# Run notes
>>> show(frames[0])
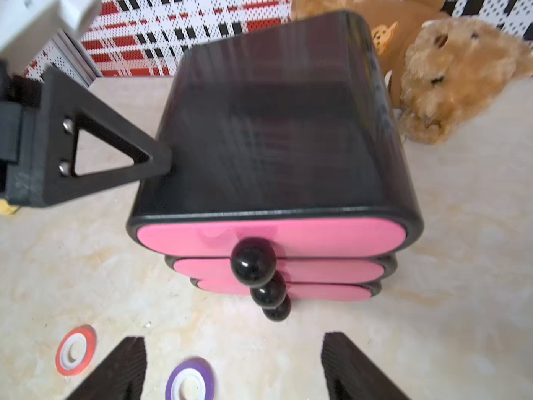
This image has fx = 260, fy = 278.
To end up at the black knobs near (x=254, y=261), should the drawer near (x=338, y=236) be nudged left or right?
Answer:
left
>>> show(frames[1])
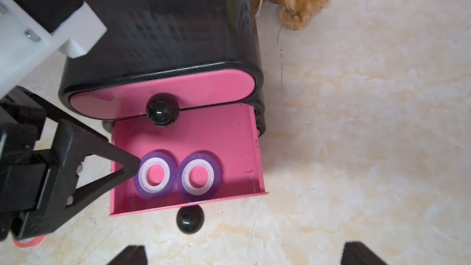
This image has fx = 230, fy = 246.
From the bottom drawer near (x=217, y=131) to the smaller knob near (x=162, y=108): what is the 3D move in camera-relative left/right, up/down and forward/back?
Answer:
left 4.5 centimetres / up 2.0 centimetres / back 6.1 centimetres
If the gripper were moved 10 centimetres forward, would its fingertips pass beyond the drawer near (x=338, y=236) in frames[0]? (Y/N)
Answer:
Y
